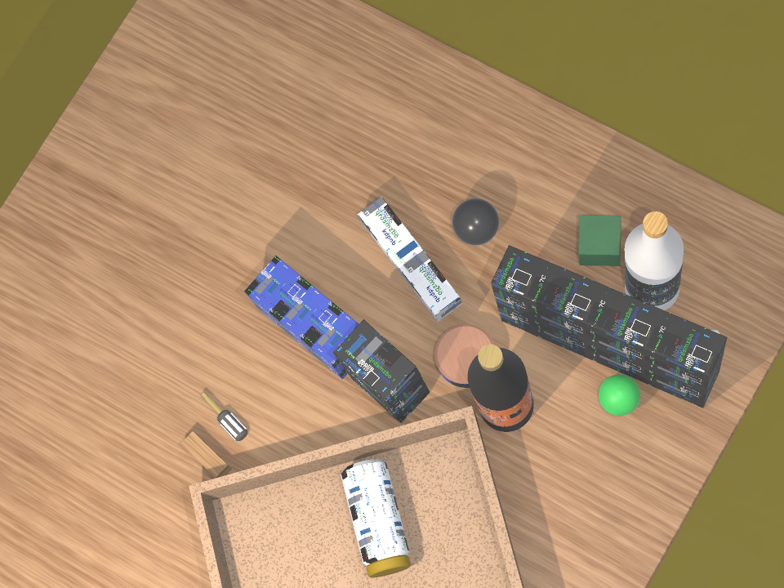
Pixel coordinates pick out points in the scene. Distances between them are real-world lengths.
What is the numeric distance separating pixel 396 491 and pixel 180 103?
67.1 centimetres

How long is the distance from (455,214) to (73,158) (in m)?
0.59

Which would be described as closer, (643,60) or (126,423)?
(126,423)

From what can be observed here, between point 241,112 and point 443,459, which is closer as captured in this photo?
point 443,459

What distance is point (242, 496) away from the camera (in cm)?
245.6

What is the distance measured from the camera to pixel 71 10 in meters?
3.63

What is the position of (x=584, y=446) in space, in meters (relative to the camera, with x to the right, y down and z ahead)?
(0.264, 0.209, 2.416)

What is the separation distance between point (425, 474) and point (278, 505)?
0.21 m

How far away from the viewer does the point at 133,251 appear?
2575 millimetres

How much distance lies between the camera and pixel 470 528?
2.40 m

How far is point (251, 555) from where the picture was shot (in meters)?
2.43

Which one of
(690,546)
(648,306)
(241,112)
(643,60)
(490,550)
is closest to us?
(648,306)

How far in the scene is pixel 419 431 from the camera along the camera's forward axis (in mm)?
2378

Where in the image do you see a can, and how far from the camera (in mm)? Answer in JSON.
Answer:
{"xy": [460, 352], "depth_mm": 2437}

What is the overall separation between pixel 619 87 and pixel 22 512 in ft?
5.00

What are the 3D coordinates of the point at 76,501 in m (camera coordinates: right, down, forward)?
(-0.445, 0.293, 2.488)

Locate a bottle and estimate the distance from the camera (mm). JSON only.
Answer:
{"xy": [653, 262], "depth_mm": 2250}

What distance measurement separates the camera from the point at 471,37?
3.50 metres

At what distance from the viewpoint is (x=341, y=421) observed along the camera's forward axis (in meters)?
2.47
